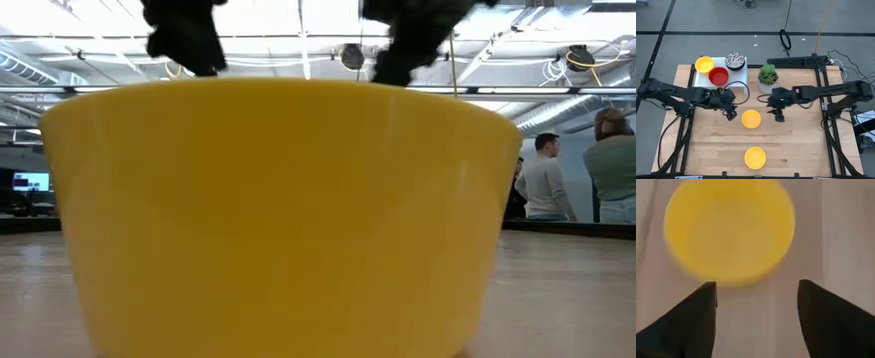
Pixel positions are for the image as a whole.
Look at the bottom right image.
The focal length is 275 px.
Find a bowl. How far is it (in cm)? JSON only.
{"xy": [729, 222], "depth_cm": 29.5}
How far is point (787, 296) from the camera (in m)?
0.269
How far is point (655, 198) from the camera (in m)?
0.314
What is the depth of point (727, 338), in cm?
25.8
